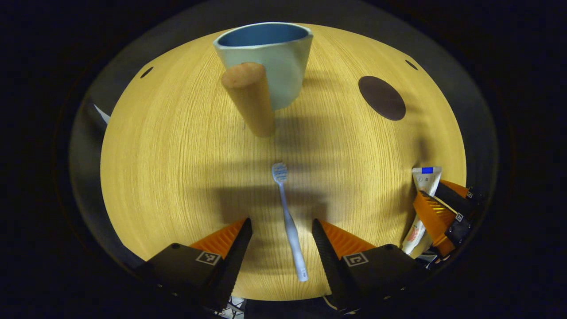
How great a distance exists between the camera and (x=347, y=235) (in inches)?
3.59

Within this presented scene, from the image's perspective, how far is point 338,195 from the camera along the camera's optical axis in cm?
13.8

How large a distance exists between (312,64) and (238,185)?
0.713 feet

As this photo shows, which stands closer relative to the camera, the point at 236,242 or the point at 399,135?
the point at 236,242

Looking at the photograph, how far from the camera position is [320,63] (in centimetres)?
16.3

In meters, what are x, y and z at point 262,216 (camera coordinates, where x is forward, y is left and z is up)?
(0.134, 0.022, -0.062)

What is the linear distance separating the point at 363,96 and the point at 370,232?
205 mm

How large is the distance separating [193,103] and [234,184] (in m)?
0.14

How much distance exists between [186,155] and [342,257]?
0.611 feet

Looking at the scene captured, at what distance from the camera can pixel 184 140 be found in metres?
0.14

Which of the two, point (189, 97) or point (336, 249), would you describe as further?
point (189, 97)

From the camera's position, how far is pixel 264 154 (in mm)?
143

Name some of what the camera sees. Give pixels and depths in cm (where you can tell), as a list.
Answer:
- wooden desktop (168, 177)
- coaster (382, 97): 15.3 cm
- cup (270, 57)
- toothbrush (290, 226): 12.7 cm

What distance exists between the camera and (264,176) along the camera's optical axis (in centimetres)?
14.0

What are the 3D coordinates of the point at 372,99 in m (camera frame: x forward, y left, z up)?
(0.153, -0.126, 0.101)

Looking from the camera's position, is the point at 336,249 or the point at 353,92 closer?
the point at 336,249

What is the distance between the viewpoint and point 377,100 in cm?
15.3

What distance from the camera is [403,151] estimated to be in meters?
0.15
